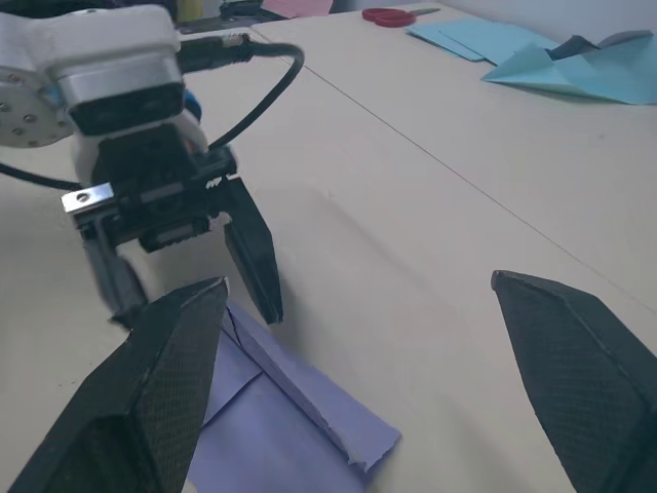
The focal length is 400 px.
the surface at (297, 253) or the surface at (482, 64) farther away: surface at (482, 64)
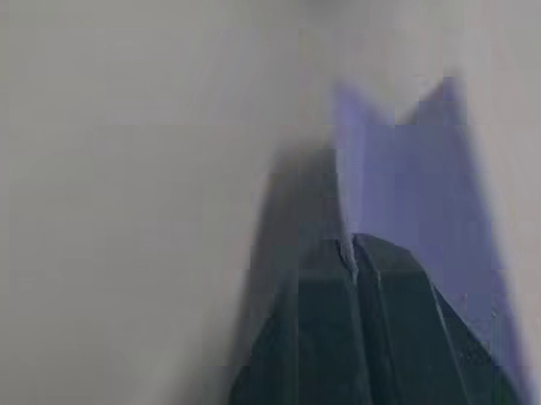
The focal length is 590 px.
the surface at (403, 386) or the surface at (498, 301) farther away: surface at (498, 301)
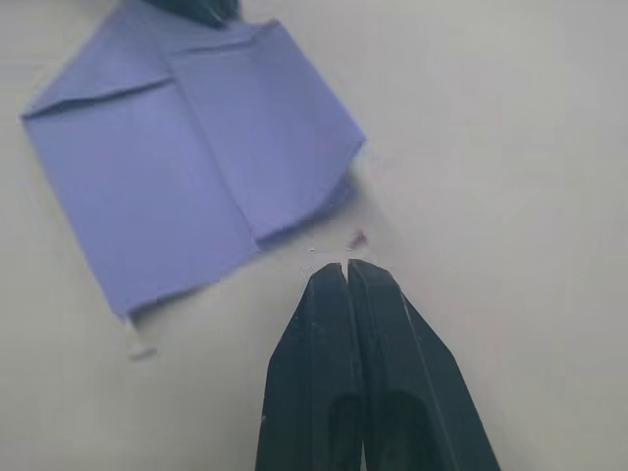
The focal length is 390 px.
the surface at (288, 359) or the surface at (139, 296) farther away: surface at (139, 296)
